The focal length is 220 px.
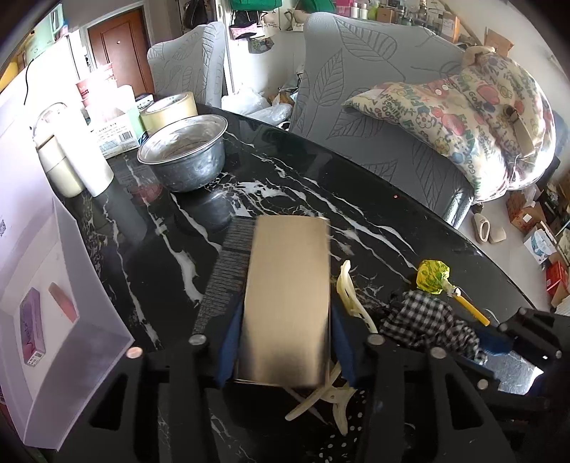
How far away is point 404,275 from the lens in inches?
6.09

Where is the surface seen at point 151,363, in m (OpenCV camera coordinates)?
(-0.051, 0.047, 0.063)

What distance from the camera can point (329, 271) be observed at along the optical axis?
0.118 metres

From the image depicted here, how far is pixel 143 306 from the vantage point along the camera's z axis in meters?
0.144

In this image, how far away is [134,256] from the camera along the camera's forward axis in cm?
17.1

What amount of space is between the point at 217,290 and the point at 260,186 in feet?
0.370

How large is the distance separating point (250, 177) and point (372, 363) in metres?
0.204

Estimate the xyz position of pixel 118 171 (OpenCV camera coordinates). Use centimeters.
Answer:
(-26.1, -10.9, 25.9)

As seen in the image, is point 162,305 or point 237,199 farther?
point 237,199

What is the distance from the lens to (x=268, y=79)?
1.690m

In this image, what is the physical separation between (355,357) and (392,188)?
19.5 cm

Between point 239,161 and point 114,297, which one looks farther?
point 239,161

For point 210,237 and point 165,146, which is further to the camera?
point 165,146

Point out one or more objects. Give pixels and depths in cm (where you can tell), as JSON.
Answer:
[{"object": "purple packet", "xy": [32, 333]}, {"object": "pink bar", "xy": [63, 302]}, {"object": "black marble desk", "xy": [271, 185], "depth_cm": 21.4}]

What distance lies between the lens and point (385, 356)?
0.215 ft

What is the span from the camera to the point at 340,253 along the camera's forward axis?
6.63 inches

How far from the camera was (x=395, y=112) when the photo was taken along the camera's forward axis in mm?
229

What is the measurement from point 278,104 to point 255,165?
165.0cm
